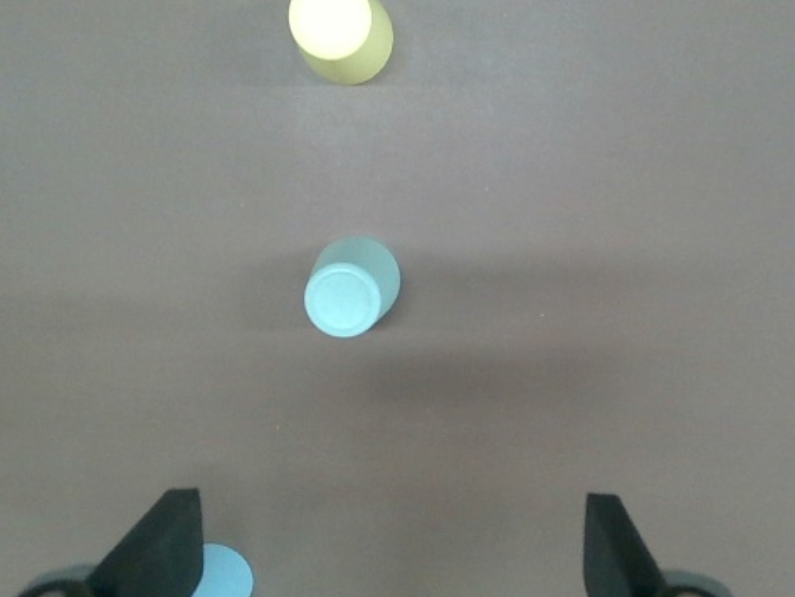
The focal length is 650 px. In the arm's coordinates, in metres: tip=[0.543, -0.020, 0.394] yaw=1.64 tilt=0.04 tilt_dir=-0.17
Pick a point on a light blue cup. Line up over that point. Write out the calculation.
Light blue cup: pixel (355, 285)
Spot straight below the gripper: (429, 270)
Offset right in the picture ≈ -0.053 m
Offset up in the picture ≈ 0.004 m
Picture right, in the arm's axes = (cos(yaw), sin(yaw)) = (cos(1.64), sin(1.64)) = (-0.069, 0.998)
Picture up, in the arm's axes = (-sin(yaw), cos(yaw)) = (-0.998, -0.069)
Move = offset right · picture right + offset up · picture up = -0.053 · (-0.069, 0.998) + 0.004 · (-0.998, -0.069) = (0.000, -0.053) m
Goal = tip + move = (0.543, -0.020) + (0.000, -0.053) = (0.543, -0.073) m
Distance to move = √(0.000² + (-0.053)²) = 0.053 m
Lined up before the move (within 0.02 m)? 0.053 ≥ 0.02, so no
